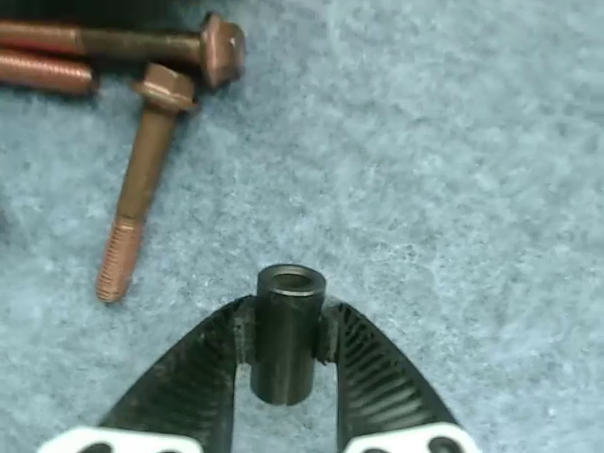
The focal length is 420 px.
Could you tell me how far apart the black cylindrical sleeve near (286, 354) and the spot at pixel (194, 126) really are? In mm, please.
Around 75 mm, point to point.
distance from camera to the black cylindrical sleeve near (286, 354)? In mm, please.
About 114 mm.
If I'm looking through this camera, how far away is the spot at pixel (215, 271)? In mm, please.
The spot at pixel (215, 271) sits about 143 mm away.
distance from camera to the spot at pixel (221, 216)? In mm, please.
Depth: 140 mm.
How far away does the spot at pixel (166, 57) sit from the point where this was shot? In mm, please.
Its depth is about 123 mm.
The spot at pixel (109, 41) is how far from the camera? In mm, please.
124 mm from the camera.
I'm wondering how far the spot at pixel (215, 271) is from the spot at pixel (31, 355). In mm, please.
Around 69 mm, point to point.
